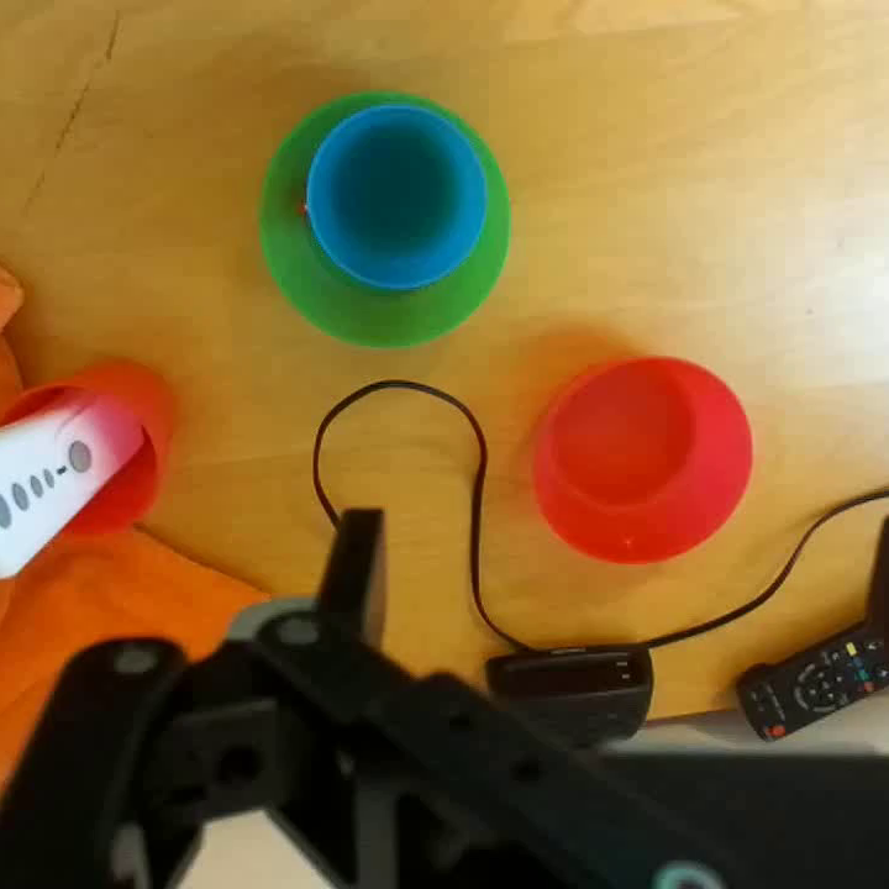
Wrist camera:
Which way would you flick the blue cup, right or left from the camera's view, to widen its gap to the white remote?
a) left b) right
b)
Of left or right, which half of the picture lacks the white remote?
a) right b) left
a)
